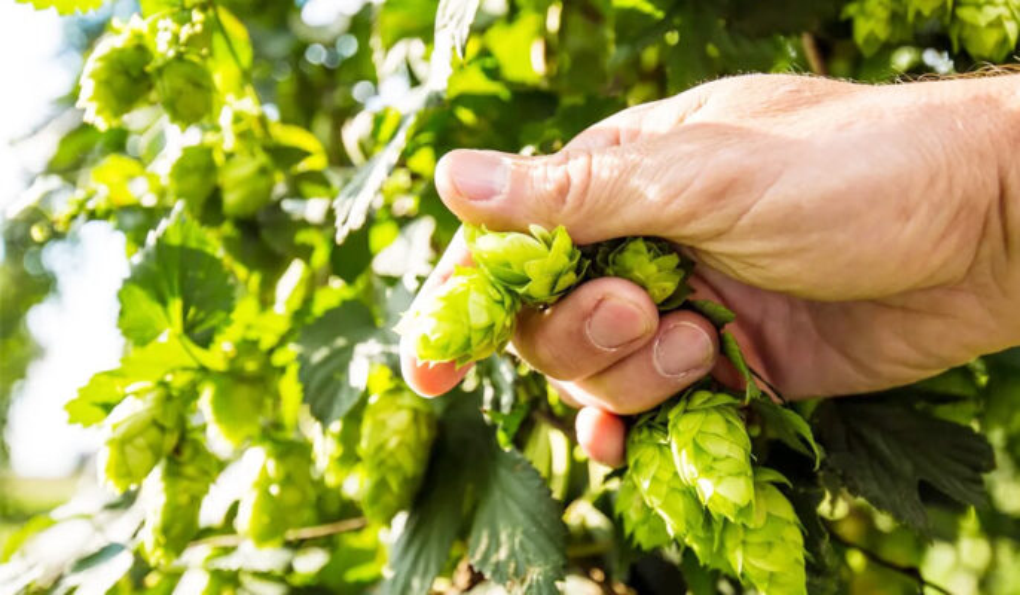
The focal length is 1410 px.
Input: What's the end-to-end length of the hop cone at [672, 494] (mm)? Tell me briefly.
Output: Somewhere around 43 mm.
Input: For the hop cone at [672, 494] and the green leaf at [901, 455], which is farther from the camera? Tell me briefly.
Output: Looks like the green leaf.
